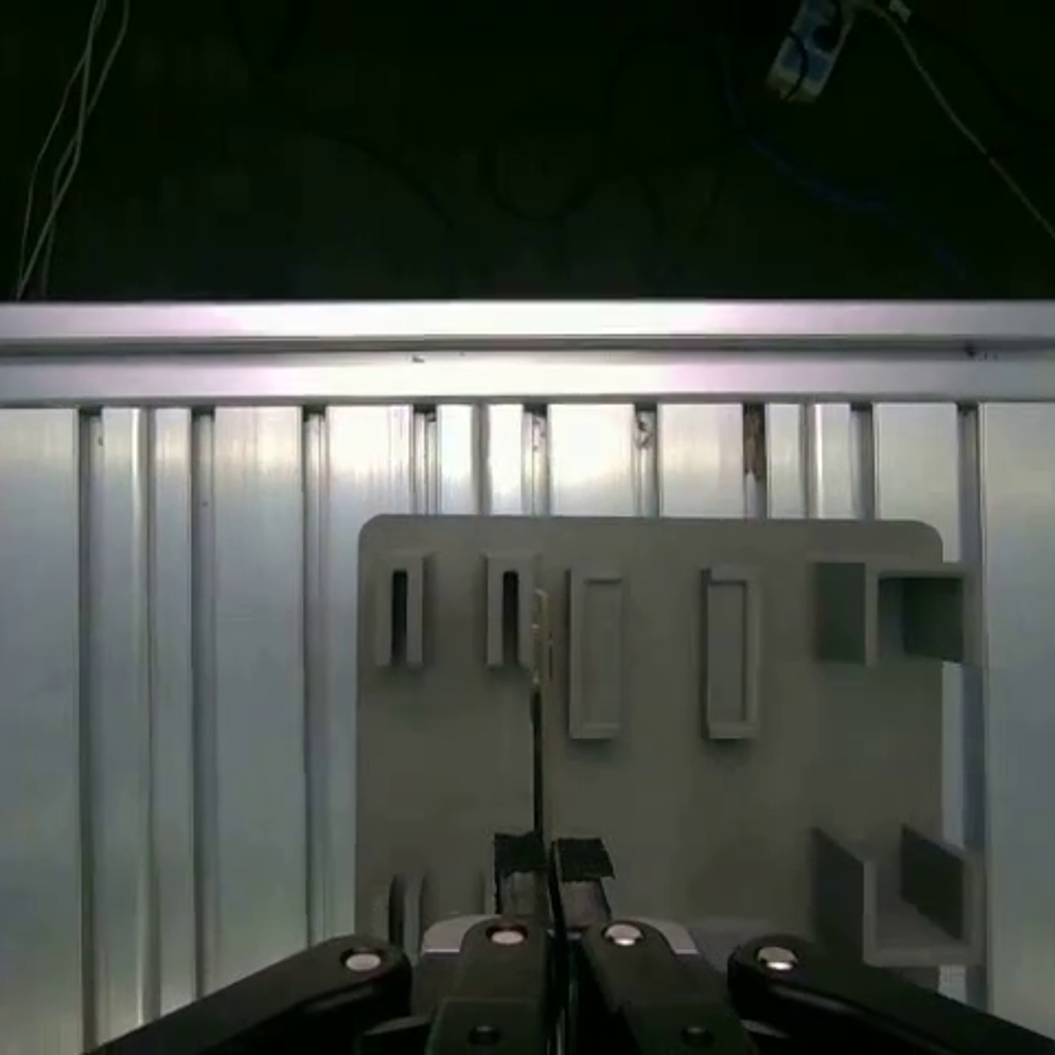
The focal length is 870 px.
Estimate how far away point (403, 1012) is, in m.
0.103
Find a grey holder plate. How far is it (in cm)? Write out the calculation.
Pixel: (669, 790)
Endpoints: (359, 736), (940, 743)
Size in the image = sqrt((940 - 359)^2 + (743 - 736)^2) = 581 px
Real size ≈ 20.6 cm
Distance = focal length * real size / size in the image = 870 * 20.6 / 581 = 30.8 cm
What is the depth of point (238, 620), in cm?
31.0
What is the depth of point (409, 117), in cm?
114.3
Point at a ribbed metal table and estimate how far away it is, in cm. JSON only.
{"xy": [121, 660], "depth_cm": 30.9}
